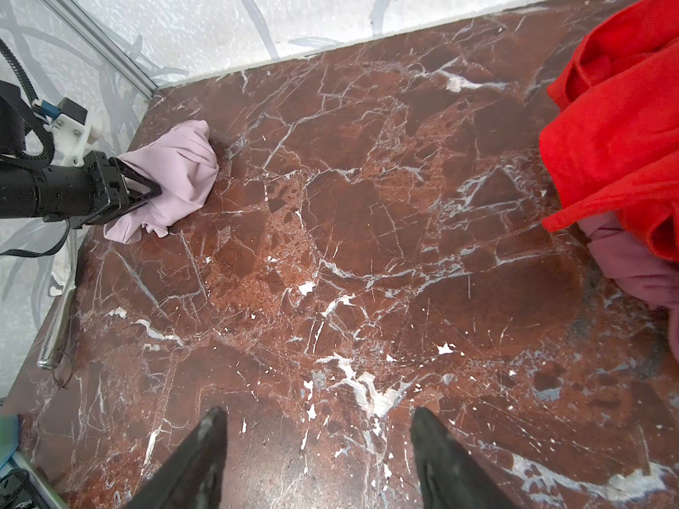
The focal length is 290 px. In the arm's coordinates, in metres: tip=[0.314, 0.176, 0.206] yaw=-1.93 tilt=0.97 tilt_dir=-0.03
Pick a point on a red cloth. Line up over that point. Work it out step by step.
Red cloth: at (638, 138)
Going straight down, the gripper lands at: (407, 403)
Offset right in the picture: about 0.175 m
Offset up in the picture: about 0.144 m
Picture right, in the arm's axes = (cos(yaw), sin(yaw)) = (cos(-1.93), sin(-1.93)) = (-0.352, -0.936)
Picture up, in the arm's axes = (-sin(yaw), cos(yaw)) = (0.936, -0.352)
Move = offset right * picture right + offset up * picture up = 0.175 * (-0.352, -0.936) + 0.144 * (0.936, -0.352) = (0.073, -0.214) m
New position = tip + move = (0.314, 0.176) + (0.073, -0.214) = (0.387, -0.038) m
Length of the move = sqrt(0.073^2 + (-0.214)^2) = 0.226 m
Lined up to begin with (within 0.02 m)? 0.226 >= 0.02, so no
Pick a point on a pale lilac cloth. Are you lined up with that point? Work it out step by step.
Pale lilac cloth: at (177, 161)
Going straight down, the gripper lands at: (407, 403)
Offset right in the picture: about -0.277 m
Offset up in the picture: about 0.306 m
Picture right, in the arm's axes = (cos(yaw), sin(yaw)) = (cos(-1.93), sin(-1.93)) = (-0.352, -0.936)
Picture up, in the arm's axes = (-sin(yaw), cos(yaw)) = (0.936, -0.352)
Move = offset right * picture right + offset up * picture up = -0.277 * (-0.352, -0.936) + 0.306 * (0.936, -0.352) = (0.384, 0.152) m
New position = tip + move = (0.314, 0.176) + (0.384, 0.152) = (0.698, 0.328) m
Length of the move = sqrt(0.384^2 + 0.152^2) = 0.413 m
Lined up (within 0.02 m)? 0.413 >= 0.02, so no
